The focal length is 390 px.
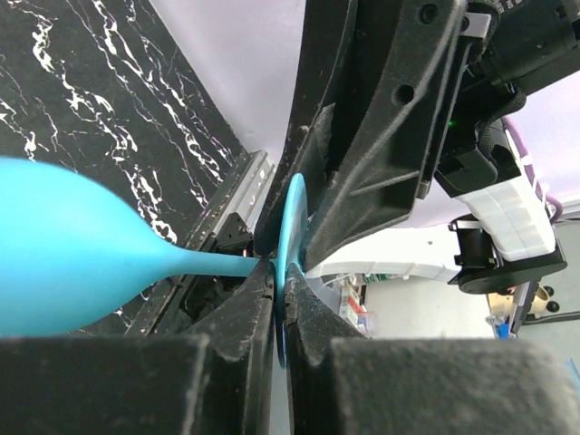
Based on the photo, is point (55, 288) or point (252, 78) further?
point (252, 78)

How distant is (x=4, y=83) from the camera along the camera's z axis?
36.7 cm

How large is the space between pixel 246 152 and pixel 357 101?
0.575 meters

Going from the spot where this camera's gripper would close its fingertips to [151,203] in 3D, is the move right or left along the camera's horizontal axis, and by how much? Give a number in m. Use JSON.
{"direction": "left", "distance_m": 0.171}

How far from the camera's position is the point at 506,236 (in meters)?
0.415

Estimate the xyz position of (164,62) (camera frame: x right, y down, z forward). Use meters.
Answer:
(-0.190, -0.235, 0.588)

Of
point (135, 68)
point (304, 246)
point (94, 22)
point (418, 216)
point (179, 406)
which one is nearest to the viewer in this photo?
point (179, 406)

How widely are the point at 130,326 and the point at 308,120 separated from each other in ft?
1.149

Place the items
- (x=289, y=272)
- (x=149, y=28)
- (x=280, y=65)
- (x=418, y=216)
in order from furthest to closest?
(x=418, y=216)
(x=280, y=65)
(x=149, y=28)
(x=289, y=272)

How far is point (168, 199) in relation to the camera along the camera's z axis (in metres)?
0.522

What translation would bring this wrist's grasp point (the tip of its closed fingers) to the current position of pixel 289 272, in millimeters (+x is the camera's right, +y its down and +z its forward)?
(5, -1, -22)

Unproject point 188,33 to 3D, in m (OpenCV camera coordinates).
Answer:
(-0.169, -0.305, 0.644)

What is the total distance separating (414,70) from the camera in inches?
6.22

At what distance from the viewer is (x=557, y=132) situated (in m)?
0.635

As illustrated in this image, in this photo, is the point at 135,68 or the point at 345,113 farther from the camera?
the point at 135,68

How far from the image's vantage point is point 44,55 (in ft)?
1.350

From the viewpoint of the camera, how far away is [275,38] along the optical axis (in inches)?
25.01

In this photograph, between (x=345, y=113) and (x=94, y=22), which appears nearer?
(x=345, y=113)

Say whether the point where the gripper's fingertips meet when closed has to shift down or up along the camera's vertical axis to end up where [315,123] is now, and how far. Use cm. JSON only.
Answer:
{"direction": "up", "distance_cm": 5.9}

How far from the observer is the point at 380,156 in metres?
0.176

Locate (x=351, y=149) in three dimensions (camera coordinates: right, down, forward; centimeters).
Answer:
(2.4, -2.7, 15.7)

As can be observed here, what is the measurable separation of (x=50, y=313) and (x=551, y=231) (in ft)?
1.475

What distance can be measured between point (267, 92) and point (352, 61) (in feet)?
1.790

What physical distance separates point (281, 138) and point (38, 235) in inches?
25.16

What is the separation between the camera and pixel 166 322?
1.531 feet

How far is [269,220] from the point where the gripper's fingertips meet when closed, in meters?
0.019

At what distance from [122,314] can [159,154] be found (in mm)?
219
